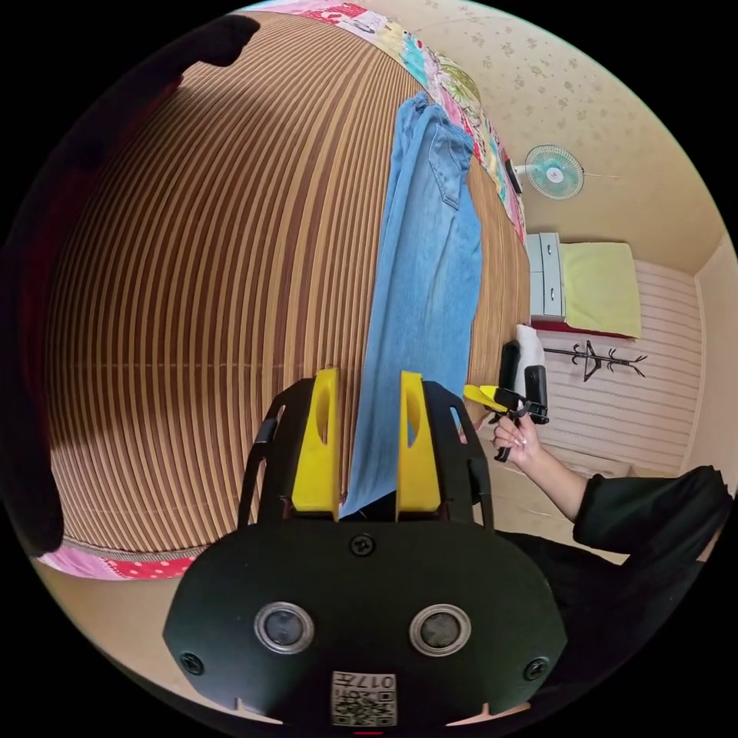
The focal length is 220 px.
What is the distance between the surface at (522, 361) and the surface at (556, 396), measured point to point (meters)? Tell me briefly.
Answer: About 2.04m, straight-line.
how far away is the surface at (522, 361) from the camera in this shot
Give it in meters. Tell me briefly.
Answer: Somewhere near 0.72m.
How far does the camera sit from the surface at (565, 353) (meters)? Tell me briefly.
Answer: Approximately 1.80m.
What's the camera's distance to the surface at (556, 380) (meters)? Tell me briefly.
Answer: 1.99m from the camera.
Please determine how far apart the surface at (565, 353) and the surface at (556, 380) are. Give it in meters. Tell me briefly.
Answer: Just about 0.36m.
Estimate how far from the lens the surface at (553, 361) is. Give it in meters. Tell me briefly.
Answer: 1.99m or so.
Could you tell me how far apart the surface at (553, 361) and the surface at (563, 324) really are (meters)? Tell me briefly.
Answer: Close to 0.47m.
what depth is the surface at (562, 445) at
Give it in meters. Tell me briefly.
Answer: 1.94m or so.
